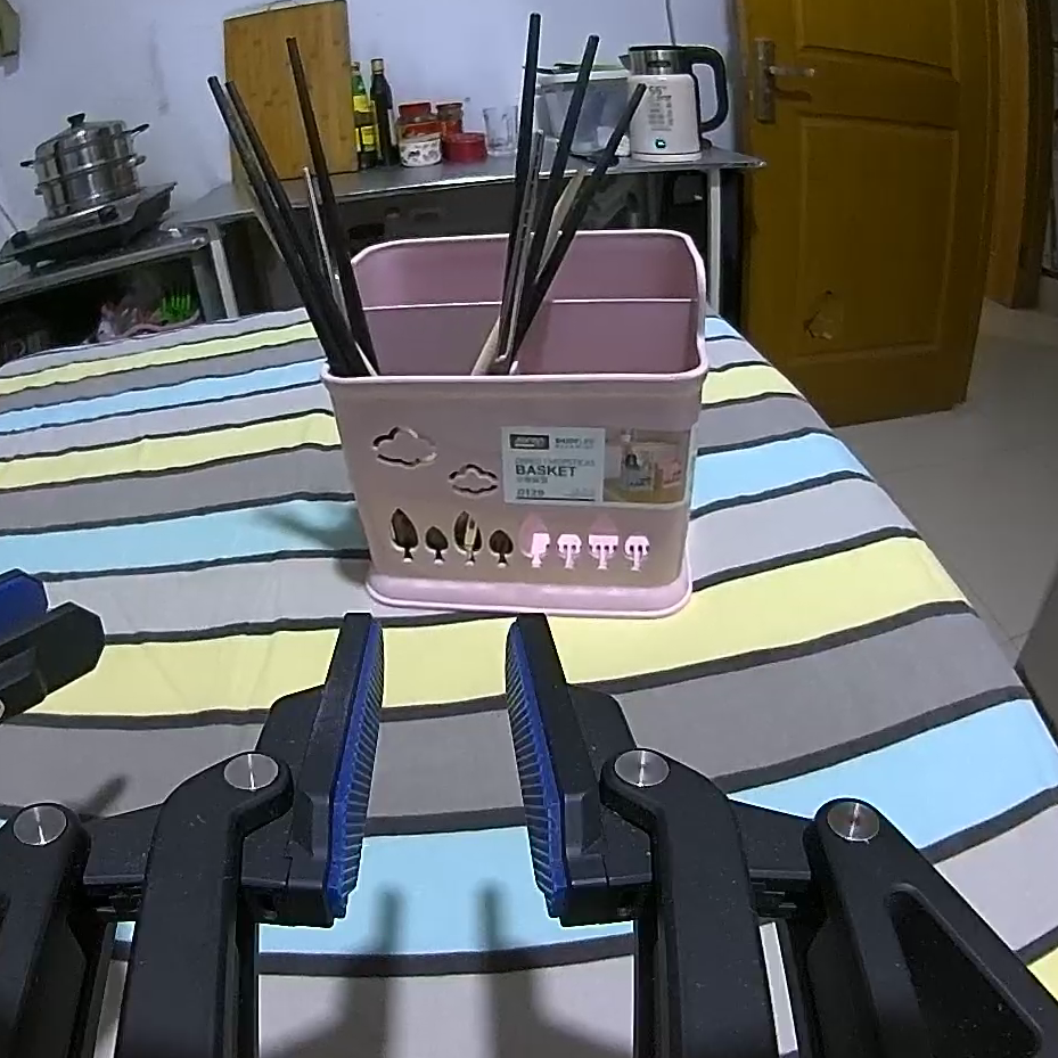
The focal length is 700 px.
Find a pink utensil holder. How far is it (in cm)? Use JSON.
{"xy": [541, 484], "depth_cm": 26.6}
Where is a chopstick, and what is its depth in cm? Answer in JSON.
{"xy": [326, 218], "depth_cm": 26.9}
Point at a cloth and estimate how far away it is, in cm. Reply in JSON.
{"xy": [167, 480], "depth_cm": 43.0}
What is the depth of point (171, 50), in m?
1.445
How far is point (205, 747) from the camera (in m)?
0.247
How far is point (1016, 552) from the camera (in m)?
1.157
